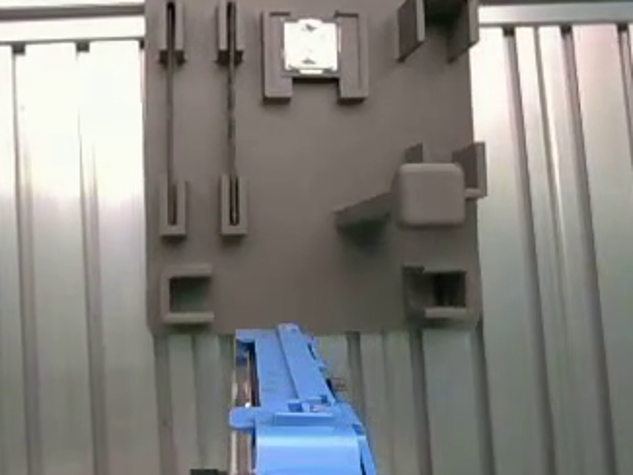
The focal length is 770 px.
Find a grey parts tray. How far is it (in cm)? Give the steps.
Position in the image: (316, 176)
Edges: (147, 160), (482, 160)
Size in pixels = 482 - 147 = 335 px
True size ≈ 20.0 cm
Depth = focal length · true size / size in pixels = 770 · 20.0 / 335 = 46.0 cm
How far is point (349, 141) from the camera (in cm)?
48.2
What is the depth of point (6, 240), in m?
0.467
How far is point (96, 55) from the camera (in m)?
0.482
